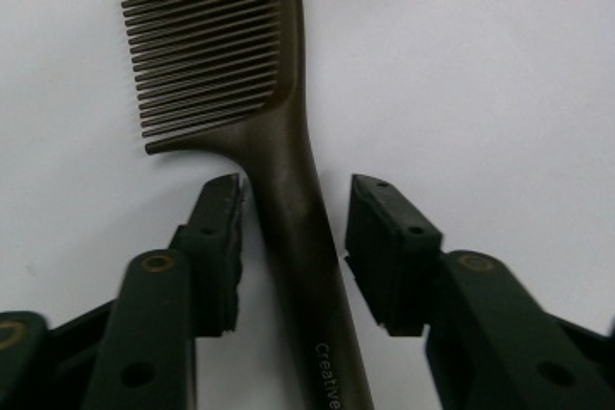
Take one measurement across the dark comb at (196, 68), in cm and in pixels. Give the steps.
Physical size ≈ 4.1 cm
Endpoints: (134, 68), (275, 68)
Size in the image = 275 − 134 = 141 px
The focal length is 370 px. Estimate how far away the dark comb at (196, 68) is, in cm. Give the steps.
Distance from the camera = focal length × physical size / size in the image = 370 × 4.1 / 141 = 10.8 cm
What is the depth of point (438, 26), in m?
0.113
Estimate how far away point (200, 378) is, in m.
0.111
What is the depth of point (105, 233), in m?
0.108
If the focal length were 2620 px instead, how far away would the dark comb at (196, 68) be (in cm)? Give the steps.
Distance from the camera = focal length × physical size / size in the image = 2620 × 4.1 / 141 = 76.2 cm
